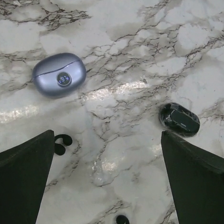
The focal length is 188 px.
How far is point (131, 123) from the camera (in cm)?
26.8
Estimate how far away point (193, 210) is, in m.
0.10
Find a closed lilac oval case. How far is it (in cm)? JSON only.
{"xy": [60, 78], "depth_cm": 21.3}
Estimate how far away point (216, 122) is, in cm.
31.7
